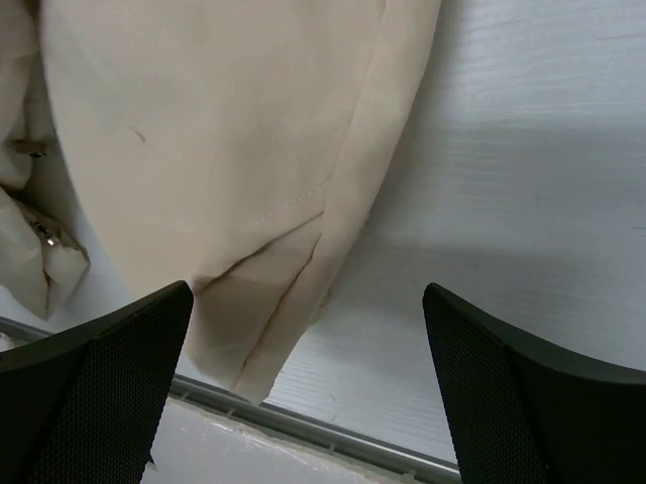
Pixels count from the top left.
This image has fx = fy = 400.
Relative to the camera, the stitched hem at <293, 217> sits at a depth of 16 centimeters.
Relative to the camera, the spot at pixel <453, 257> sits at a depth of 18 centimeters.
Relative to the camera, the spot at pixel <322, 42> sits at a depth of 15 centimeters.
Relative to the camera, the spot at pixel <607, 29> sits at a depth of 12 centimeters.
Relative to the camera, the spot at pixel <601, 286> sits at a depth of 15 centimeters.
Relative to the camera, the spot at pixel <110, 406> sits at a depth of 9 centimeters.
